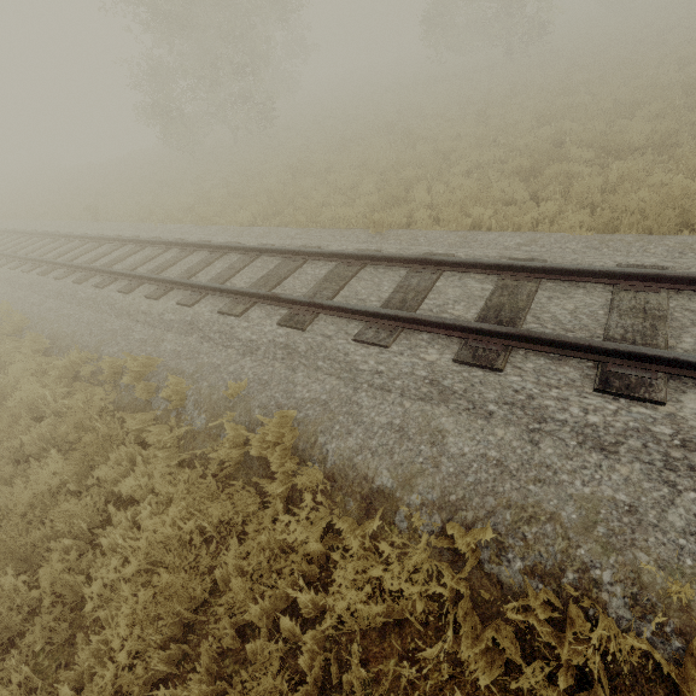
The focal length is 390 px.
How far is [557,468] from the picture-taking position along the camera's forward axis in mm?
3460

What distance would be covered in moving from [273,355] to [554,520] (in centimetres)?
387

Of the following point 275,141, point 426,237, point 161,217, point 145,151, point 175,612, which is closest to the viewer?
point 175,612

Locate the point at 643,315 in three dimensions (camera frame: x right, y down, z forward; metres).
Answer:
(3.32, -0.37, 4.43)

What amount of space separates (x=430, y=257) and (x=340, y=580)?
470 centimetres

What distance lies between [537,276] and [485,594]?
4.03 metres

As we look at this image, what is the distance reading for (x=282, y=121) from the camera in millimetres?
28231

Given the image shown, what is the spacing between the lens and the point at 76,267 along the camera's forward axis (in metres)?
9.91

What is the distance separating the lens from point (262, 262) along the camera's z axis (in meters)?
7.98

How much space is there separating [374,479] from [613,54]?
2616 cm

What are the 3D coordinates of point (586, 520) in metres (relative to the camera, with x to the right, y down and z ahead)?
(1.87, 1.35, 3.09)

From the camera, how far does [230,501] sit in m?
3.95

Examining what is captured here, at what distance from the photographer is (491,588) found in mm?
3162

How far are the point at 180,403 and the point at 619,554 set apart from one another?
16.7 feet

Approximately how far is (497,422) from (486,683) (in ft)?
6.83

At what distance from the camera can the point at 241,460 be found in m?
4.61

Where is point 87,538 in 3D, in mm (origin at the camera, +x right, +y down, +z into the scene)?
(-3024, 2208, 4407)

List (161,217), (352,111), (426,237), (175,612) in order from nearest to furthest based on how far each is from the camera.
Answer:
(175,612), (426,237), (161,217), (352,111)

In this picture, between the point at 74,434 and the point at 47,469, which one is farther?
the point at 74,434

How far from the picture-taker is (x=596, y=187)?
8.13 metres

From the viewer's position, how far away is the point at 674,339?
414 centimetres

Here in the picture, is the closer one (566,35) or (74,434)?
(74,434)

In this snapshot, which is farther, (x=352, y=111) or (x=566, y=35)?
(x=566, y=35)
